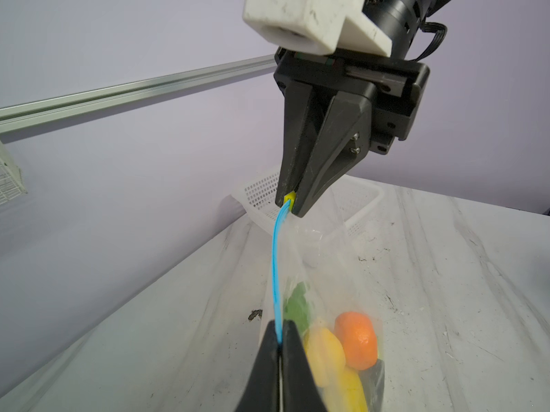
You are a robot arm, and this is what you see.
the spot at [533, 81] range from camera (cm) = 49.7
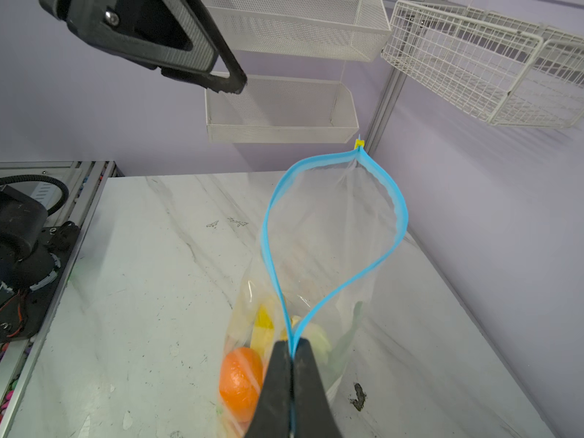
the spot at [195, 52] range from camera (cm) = 15.3
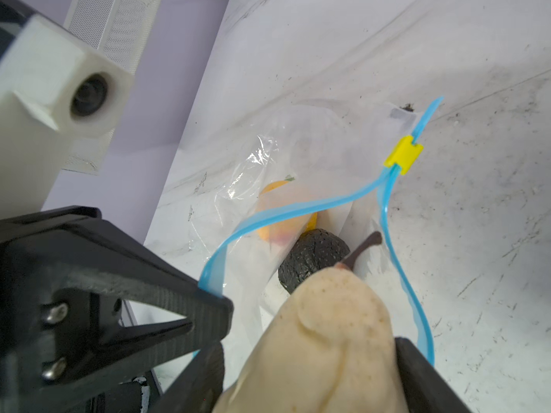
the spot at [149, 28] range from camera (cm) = 47.6
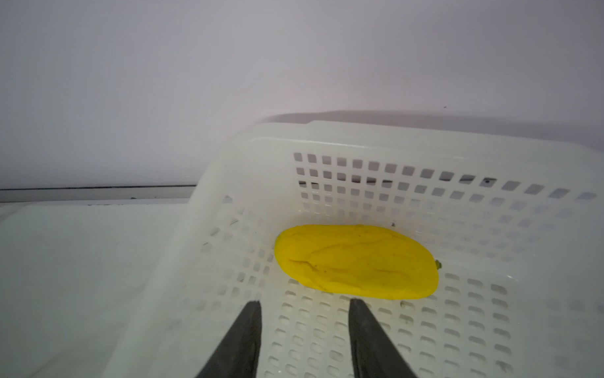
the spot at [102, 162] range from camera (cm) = 26.3
